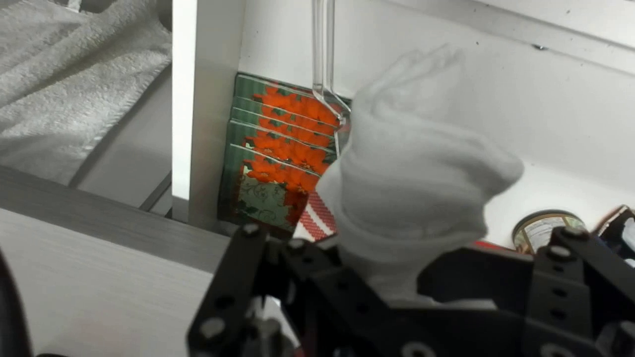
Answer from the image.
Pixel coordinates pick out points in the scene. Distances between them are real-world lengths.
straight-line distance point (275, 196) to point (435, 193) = 322 millimetres
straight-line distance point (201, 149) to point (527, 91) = 303 millimetres
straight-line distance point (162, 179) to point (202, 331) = 337 millimetres
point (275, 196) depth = 442 millimetres
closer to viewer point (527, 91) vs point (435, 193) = point (435, 193)
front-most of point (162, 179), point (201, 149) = point (201, 149)
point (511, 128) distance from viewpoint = 355 millimetres
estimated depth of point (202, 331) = 84 millimetres
